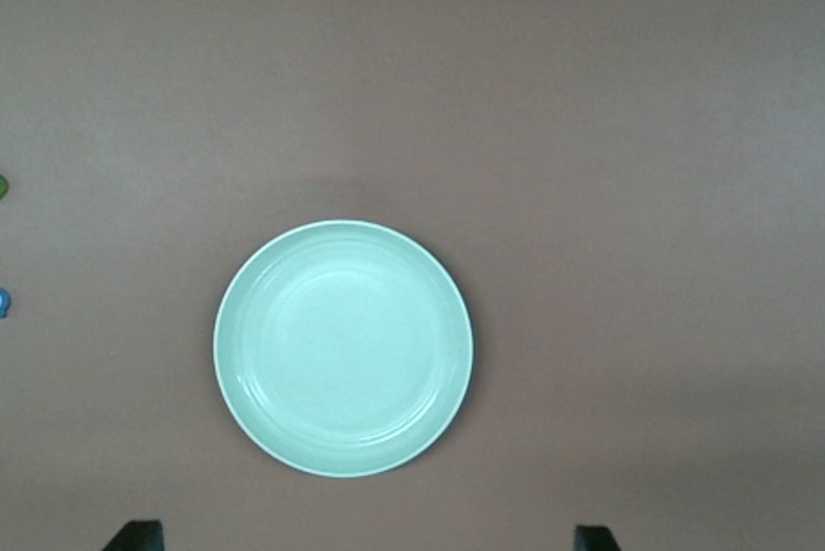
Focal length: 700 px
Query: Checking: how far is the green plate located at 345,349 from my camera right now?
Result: 0.552 m.
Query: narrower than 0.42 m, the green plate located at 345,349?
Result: Yes.
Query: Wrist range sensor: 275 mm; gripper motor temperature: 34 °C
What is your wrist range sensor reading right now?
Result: Your wrist range sensor reads 275 mm.
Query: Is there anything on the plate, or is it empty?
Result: It's empty.
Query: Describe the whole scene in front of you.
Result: A mint-green plate sits on a plain brownish-grey surface, a little left of centre. At the left edge, small parts of a green object and a blue object are just in view. Two dark tips, probably your gripper's fingers, show at the bottom edge.
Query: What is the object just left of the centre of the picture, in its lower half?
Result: It is a round, pale mint-green plate.
